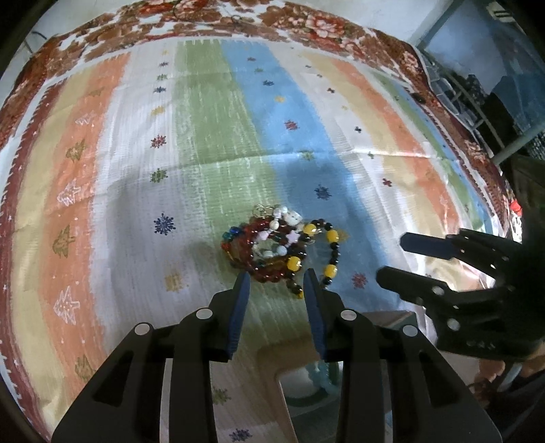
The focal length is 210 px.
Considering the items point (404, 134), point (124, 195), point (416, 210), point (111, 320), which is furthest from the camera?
point (404, 134)

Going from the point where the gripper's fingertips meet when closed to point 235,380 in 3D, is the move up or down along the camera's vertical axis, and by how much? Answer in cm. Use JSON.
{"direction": "down", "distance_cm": 11.1}

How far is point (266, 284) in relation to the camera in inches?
7.98

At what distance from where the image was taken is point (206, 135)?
0.241 m

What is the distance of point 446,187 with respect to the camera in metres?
0.393

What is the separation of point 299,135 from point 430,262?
0.966ft

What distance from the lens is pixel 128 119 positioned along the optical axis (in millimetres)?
215

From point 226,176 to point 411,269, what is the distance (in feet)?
0.922

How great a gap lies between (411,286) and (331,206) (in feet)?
0.528

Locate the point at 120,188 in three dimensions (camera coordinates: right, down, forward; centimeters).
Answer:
(-17.4, -4.1, 18.4)

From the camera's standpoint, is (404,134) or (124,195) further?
(404,134)

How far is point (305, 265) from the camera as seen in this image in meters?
0.221

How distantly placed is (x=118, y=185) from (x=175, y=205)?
0.260 ft

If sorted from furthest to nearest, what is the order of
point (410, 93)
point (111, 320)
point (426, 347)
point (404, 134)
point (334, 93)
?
point (410, 93) → point (404, 134) → point (334, 93) → point (111, 320) → point (426, 347)

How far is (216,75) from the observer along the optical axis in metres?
0.294

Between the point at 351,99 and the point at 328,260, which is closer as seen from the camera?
the point at 328,260

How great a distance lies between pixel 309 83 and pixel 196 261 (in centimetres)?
39.4

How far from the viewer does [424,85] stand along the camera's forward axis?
0.712 meters

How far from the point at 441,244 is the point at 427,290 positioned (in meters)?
0.068

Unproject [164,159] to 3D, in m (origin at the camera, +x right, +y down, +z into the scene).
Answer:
(-0.131, -0.077, 0.213)

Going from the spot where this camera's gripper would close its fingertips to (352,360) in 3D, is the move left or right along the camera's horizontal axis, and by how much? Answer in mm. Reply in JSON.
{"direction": "right", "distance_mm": 25}

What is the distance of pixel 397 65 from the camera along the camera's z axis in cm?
68.2

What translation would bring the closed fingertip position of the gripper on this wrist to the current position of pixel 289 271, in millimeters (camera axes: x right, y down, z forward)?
(13, 10, 72)

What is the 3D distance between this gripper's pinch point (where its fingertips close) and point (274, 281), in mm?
75

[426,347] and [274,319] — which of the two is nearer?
[426,347]

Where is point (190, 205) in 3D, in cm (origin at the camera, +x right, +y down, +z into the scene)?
(-9.0, -2.0, 20.5)

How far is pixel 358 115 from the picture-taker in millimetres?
364
